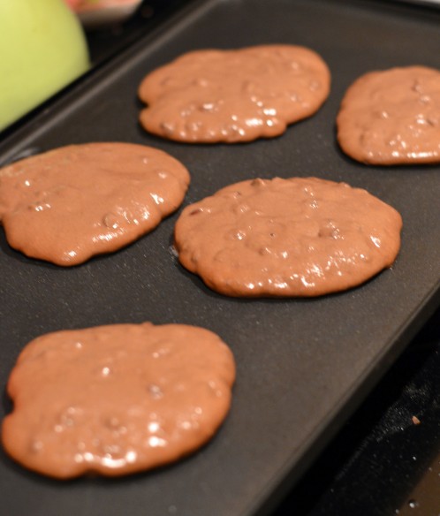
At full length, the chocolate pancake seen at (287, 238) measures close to 100 mm.
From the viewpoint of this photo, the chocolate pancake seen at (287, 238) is 507 mm away.
